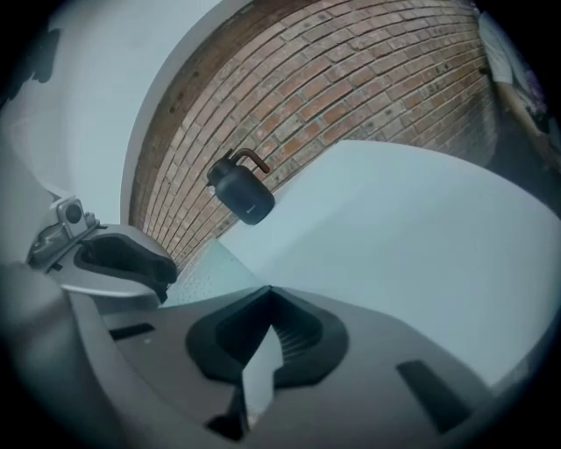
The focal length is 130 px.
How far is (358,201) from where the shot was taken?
164 mm

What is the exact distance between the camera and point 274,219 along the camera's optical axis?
34.1cm

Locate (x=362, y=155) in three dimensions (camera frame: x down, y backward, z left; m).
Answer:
(-0.147, -0.235, -0.185)

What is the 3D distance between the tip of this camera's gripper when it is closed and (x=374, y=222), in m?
0.128

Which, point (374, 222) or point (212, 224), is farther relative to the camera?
point (212, 224)

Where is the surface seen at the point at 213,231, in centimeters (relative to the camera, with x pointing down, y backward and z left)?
(4.0, -75.7, 37.5)

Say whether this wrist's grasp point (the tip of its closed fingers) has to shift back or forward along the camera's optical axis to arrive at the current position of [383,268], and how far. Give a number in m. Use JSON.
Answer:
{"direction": "back", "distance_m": 0.018}

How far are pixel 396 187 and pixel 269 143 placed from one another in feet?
1.530

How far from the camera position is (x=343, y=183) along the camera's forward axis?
0.222 m

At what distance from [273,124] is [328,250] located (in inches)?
19.32

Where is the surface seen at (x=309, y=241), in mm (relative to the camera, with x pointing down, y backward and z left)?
(25, -186, -49)

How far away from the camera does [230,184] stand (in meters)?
0.350

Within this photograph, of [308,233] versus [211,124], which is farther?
[211,124]

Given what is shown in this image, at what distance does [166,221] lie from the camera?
0.773 meters

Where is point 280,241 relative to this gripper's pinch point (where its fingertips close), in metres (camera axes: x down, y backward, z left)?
(-0.021, -0.140, -0.015)

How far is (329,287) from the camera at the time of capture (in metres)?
0.116

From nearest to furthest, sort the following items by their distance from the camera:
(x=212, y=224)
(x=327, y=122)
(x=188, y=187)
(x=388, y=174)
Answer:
(x=388, y=174) → (x=327, y=122) → (x=188, y=187) → (x=212, y=224)

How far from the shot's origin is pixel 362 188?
17.4 cm

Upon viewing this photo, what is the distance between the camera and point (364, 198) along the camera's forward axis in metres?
0.158

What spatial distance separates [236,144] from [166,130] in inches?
15.09

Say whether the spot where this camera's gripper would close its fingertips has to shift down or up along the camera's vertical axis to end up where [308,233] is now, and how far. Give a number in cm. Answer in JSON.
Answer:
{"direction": "up", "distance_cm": 3.9}

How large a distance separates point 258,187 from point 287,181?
202 millimetres

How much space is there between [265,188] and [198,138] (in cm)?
40.9

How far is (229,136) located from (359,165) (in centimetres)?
49.0

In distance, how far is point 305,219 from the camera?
236 mm

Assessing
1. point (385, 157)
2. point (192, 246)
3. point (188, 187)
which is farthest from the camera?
point (192, 246)

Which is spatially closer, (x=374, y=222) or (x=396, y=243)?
(x=396, y=243)
